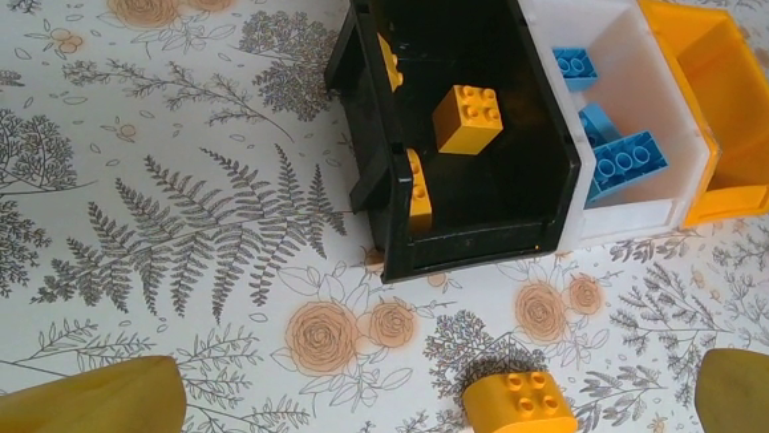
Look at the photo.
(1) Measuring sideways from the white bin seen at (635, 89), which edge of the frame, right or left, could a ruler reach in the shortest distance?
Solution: right
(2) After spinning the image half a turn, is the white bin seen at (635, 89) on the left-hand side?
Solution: yes
